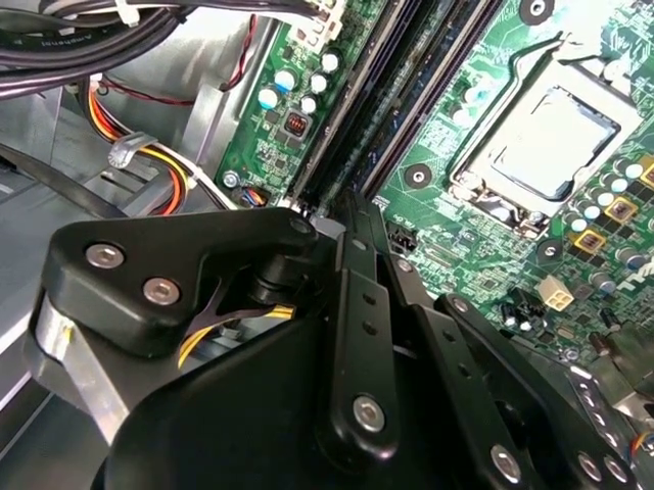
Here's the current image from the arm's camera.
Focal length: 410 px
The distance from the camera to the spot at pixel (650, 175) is 6.5 inches.
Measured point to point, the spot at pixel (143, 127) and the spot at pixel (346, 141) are 4.0 inches apart.
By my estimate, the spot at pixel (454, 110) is 6.5 inches from the camera.
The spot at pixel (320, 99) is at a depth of 6.3 inches.
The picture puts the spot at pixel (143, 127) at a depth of 7.7 inches.
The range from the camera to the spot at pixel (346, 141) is 6.6 inches.
